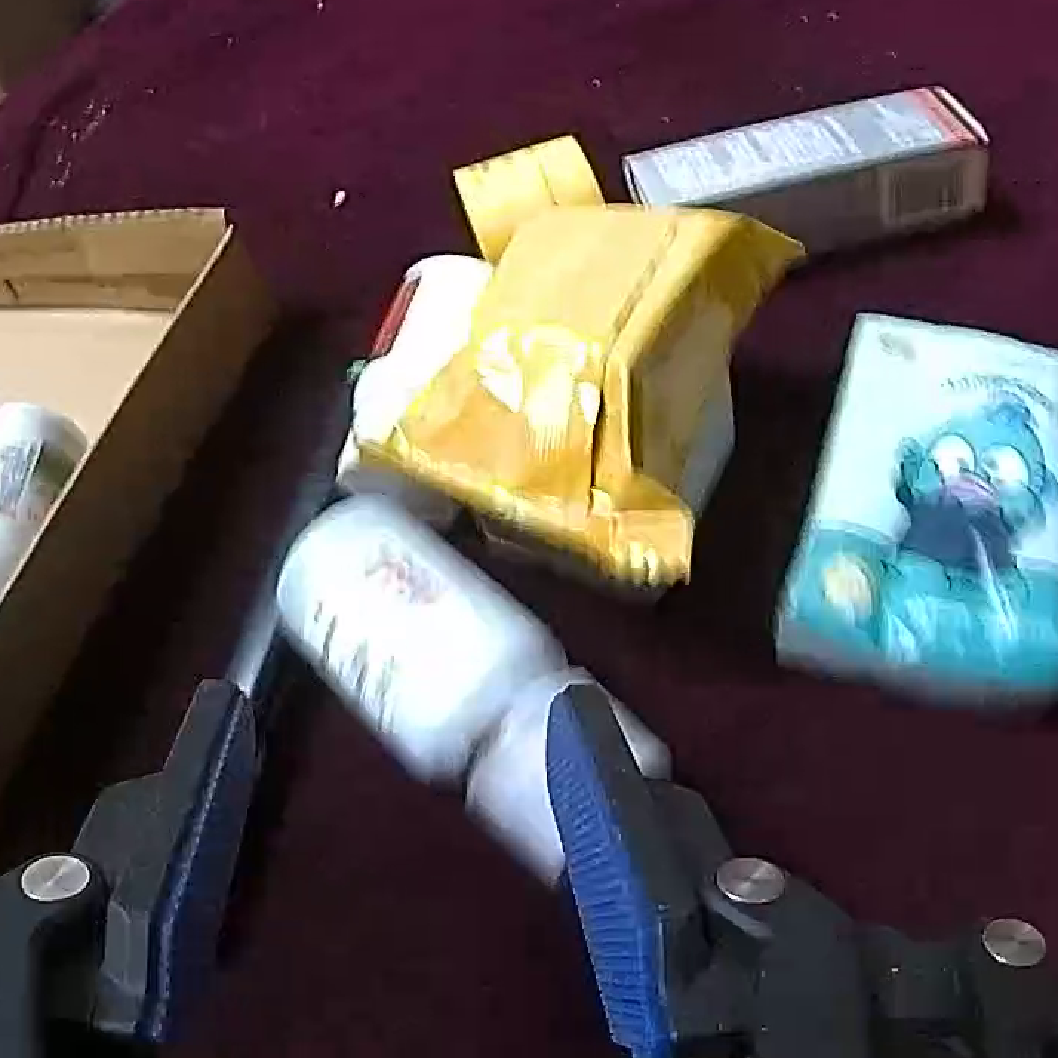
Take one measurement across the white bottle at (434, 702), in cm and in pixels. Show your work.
Actual size ≈ 3.5 cm
Edges: (389, 756), (519, 603)
Size in pixels = √((519 - 389)² + (756 - 603)²) = 201 px
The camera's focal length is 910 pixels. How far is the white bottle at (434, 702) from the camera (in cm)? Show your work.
Depth = focal length × actual size / size in pixels = 910 × 3.5 / 201 = 15.8 cm
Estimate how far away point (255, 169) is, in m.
0.334
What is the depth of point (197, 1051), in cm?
15.4
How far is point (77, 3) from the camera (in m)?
1.346
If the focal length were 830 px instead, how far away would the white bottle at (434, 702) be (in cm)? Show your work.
Depth = focal length × actual size / size in pixels = 830 × 3.5 / 201 = 14.5 cm
